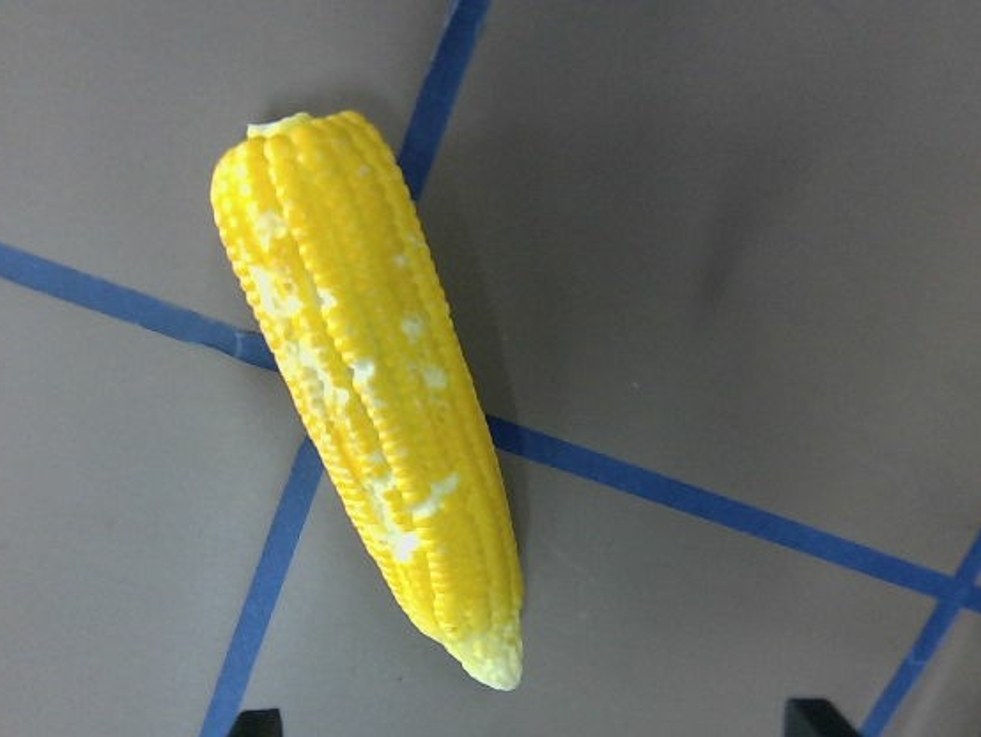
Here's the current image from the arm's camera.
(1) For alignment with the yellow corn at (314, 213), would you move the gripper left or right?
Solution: left
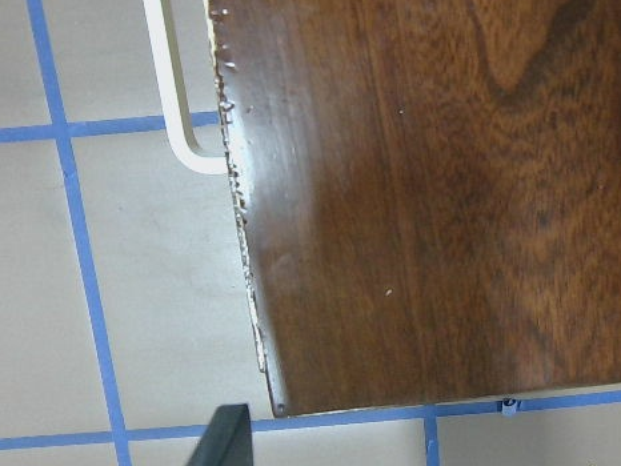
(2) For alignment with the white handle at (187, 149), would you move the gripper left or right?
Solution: left
